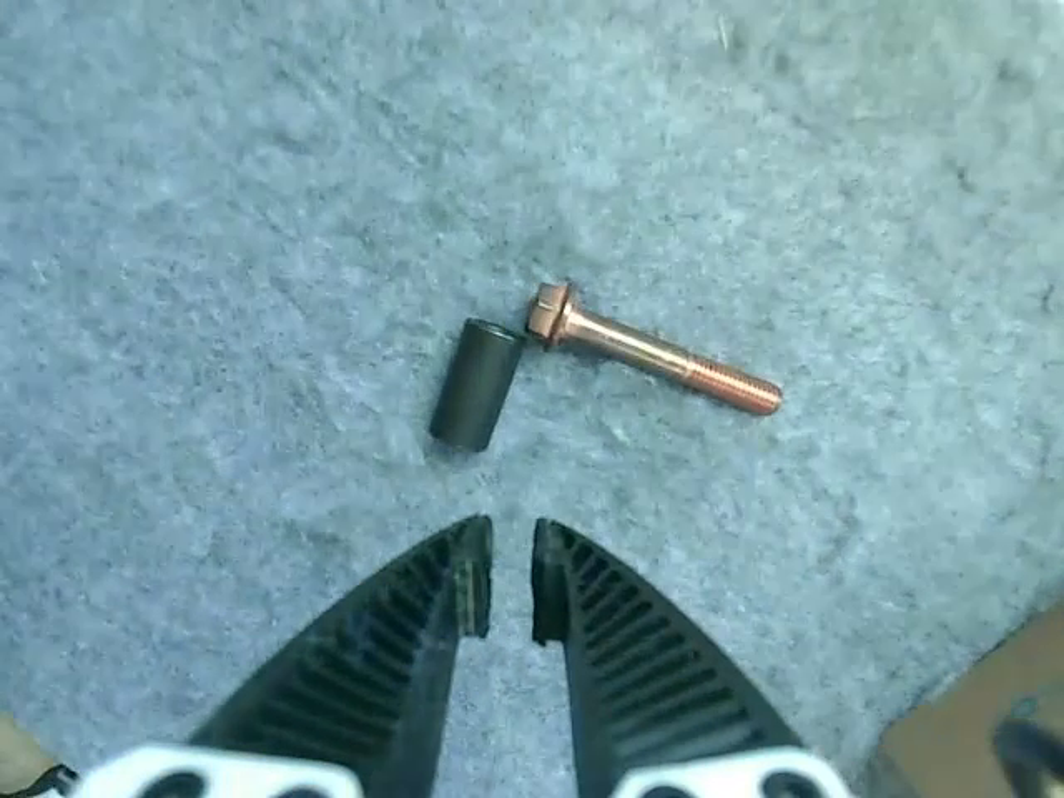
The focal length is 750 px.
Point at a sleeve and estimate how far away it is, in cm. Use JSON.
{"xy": [476, 383], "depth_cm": 20.6}
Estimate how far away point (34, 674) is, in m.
0.232
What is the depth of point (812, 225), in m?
0.215
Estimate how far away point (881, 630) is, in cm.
22.8
